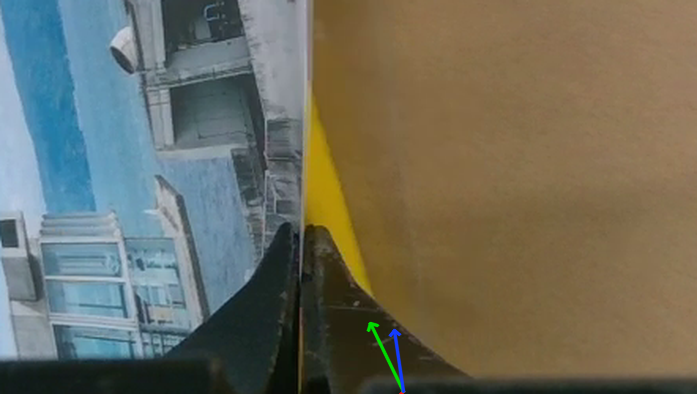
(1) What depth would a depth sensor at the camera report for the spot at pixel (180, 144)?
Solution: roughly 18 centimetres
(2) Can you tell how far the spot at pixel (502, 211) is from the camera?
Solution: roughly 16 centimetres
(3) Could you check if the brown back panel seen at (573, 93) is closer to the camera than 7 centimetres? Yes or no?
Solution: no
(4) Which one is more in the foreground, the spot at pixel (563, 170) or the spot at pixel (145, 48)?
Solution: the spot at pixel (563, 170)
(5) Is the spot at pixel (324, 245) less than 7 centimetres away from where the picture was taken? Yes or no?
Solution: no
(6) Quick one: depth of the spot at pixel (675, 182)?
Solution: roughly 14 centimetres
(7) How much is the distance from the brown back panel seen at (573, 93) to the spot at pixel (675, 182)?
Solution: roughly 3 centimetres
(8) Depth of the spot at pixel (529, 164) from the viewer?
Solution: roughly 15 centimetres
